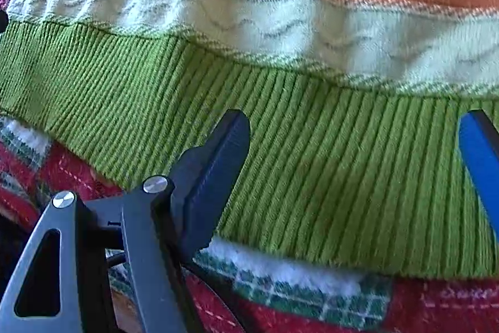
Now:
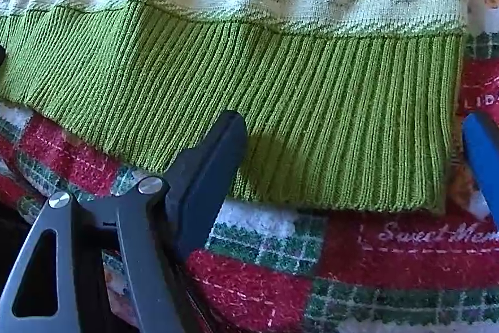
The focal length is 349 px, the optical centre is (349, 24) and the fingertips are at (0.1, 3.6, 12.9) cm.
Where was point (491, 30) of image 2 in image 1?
out of view
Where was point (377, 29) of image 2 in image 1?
[441, 89]
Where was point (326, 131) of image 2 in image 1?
[392, 197]
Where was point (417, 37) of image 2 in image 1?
[480, 100]
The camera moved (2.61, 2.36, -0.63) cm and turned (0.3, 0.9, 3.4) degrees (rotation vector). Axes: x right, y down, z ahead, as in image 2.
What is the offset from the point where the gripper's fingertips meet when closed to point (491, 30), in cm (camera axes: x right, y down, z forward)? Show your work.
Match in image 1: out of view, so can't triangulate
Depth ~ 14.2 cm
Right of the camera ~ 6.1 cm
Down from the camera ~ 0.3 cm
From the fingertips = (right, down, depth) - fingertips = (6.1, 0.3, 14.2) - (0.1, 3.6, 12.9) = (6.0, -3.3, 1.3) cm
If I closed now, would that point be between the fingertips? no
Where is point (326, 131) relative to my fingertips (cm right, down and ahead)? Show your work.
Match in image 1: (392, 197)
Lens distortion: too large to triangulate
Depth ~ 11.9 cm
Right of the camera ~ -0.8 cm
Down from the camera ~ 3.8 cm
From the fingertips = (right, down, depth) - fingertips = (-0.8, 3.8, 11.9) - (0.1, 3.6, 12.9) = (-0.9, 0.2, -1.0) cm
If I closed now, would that point be between the fingertips? yes
